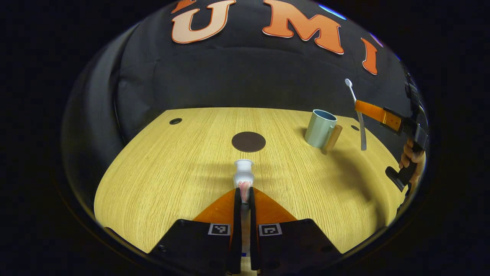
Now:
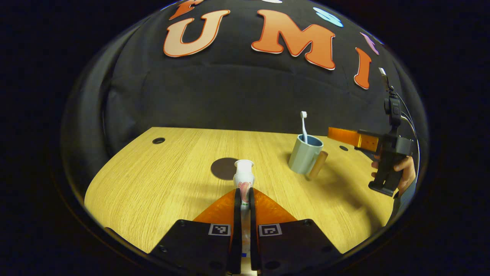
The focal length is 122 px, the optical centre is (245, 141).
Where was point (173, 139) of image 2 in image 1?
[191, 118]
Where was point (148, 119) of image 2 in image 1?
[162, 103]
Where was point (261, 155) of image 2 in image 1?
[278, 130]
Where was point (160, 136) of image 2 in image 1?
[177, 117]
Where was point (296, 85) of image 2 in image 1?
[307, 66]
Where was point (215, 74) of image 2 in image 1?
[229, 56]
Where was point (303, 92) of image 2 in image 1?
[315, 72]
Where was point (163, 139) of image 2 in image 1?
[180, 120]
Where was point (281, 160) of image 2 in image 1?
[297, 134]
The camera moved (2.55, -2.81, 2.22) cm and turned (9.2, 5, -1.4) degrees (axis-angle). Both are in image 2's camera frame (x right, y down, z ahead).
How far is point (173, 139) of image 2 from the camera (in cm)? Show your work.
Match in image 1: (191, 118)
Lens distortion: too large to triangulate
Depth ≈ 45.3 cm
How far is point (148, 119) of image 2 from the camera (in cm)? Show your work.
Match in image 1: (162, 103)
Lens distortion: too large to triangulate
Depth ≈ 48.8 cm
